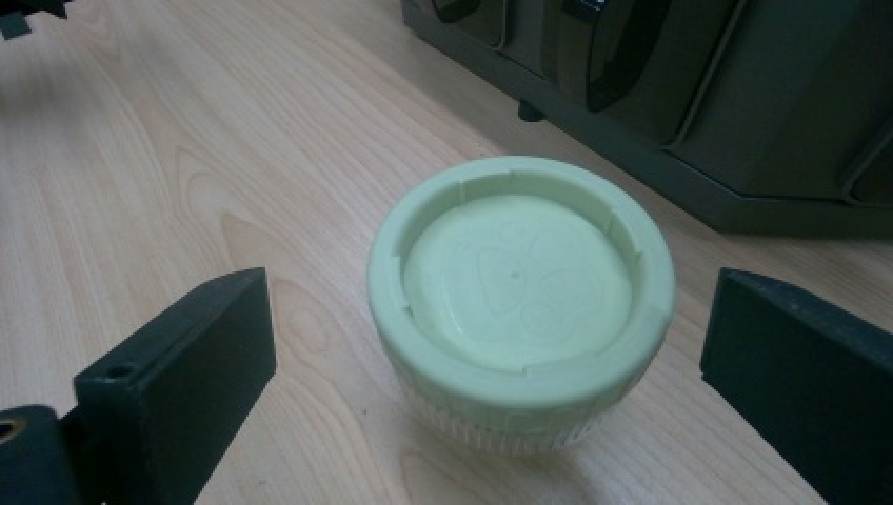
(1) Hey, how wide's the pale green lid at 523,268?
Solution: 7.4 cm
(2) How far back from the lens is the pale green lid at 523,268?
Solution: 12.7 cm
